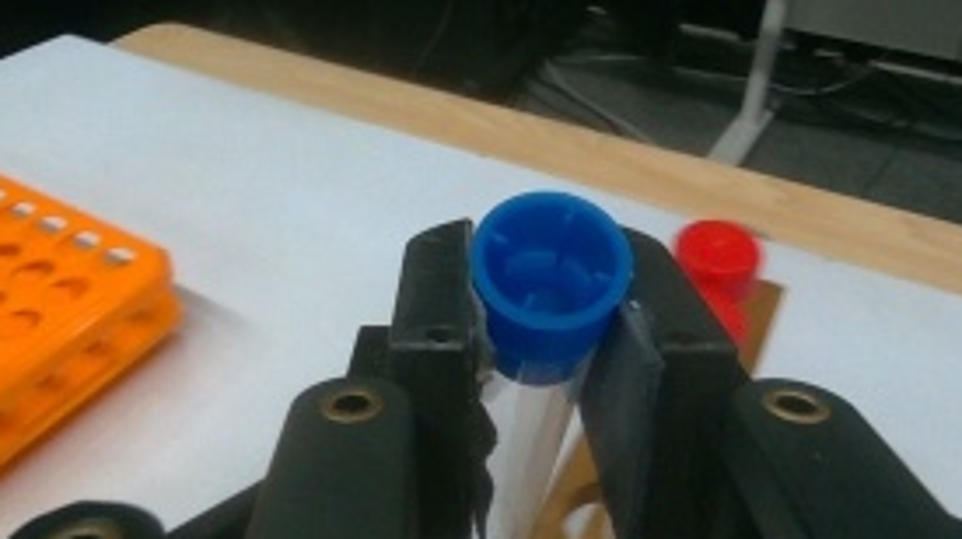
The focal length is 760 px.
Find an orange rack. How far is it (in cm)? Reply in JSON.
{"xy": [19, 292], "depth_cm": 29.8}
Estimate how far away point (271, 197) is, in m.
0.433
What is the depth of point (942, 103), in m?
1.793
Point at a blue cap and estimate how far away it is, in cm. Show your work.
Pixel: (550, 253)
Endpoints: (552, 194), (552, 379)
Size in pixels = 379 - 194 = 185 px
Actual size: about 2.1 cm
Distance from the camera = focal length * actual size / size in pixels = 760 * 2.1 / 185 = 8.6 cm
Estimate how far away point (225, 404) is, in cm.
31.2
